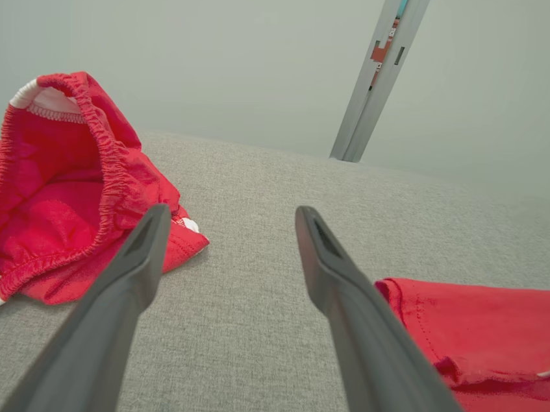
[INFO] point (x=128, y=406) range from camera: 15.3 centimeters
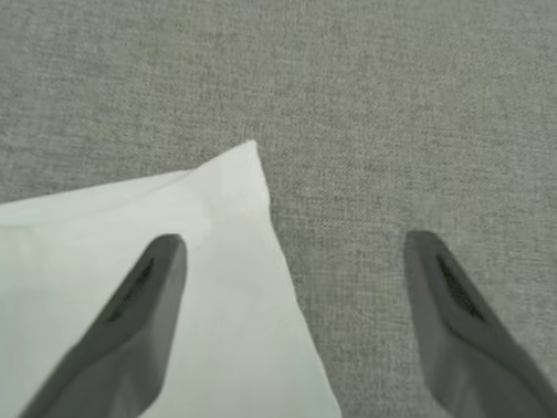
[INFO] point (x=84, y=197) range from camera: 13.9 centimeters
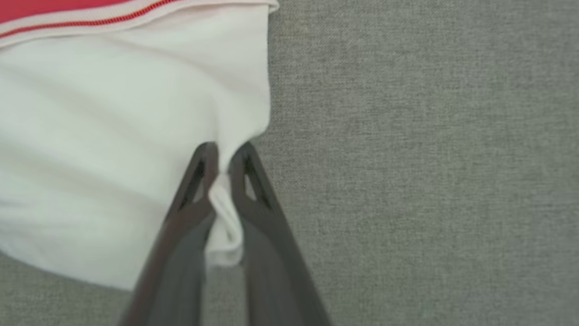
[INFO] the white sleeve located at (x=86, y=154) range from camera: 11.5 centimeters
